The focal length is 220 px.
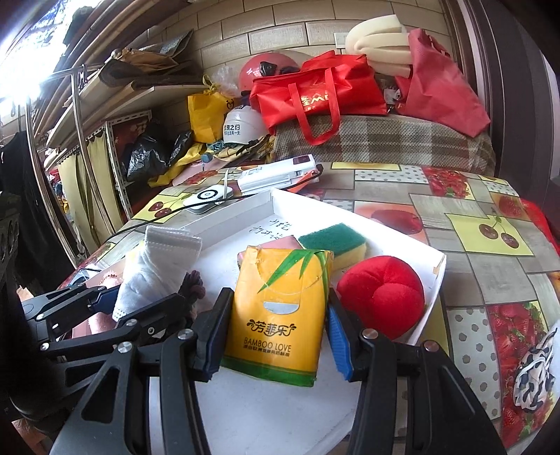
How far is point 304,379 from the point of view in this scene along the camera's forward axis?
0.078 m

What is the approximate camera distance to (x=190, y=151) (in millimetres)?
800

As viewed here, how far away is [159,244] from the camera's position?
0.138 metres

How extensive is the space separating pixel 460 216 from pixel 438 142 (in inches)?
13.09

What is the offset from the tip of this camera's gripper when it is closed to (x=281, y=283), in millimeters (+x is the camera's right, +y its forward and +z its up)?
(1, -23, 13)

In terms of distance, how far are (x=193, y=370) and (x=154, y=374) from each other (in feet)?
0.065

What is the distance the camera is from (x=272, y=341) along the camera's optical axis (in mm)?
90

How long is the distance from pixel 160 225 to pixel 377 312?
0.372 metres

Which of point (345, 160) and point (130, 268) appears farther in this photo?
point (345, 160)

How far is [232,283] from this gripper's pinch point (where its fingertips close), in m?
0.096

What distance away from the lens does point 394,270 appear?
0.135 meters

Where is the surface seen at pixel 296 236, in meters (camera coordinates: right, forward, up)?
(0.023, 0.268, 0.002)

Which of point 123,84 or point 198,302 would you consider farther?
point 123,84

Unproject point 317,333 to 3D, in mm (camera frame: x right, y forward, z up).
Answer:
(18, 90, -43)

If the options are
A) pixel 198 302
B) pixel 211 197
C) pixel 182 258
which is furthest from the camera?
pixel 211 197

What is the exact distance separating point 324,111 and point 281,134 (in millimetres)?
161

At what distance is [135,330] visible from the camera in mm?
90

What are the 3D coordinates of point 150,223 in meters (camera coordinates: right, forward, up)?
(-0.244, 0.365, 0.027)

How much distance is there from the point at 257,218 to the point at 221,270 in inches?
4.12

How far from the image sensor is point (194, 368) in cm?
6.4

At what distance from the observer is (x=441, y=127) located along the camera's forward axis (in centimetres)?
41.2

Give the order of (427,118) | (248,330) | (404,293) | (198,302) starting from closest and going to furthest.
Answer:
(248,330) < (404,293) < (198,302) < (427,118)

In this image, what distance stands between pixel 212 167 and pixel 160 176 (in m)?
0.386

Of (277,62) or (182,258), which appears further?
(277,62)

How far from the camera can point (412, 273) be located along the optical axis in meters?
0.130

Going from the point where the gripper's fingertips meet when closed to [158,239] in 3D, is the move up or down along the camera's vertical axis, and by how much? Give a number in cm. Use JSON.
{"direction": "up", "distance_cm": 3.5}

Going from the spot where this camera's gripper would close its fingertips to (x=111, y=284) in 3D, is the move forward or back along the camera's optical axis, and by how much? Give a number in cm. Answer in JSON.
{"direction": "forward", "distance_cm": 2.4}
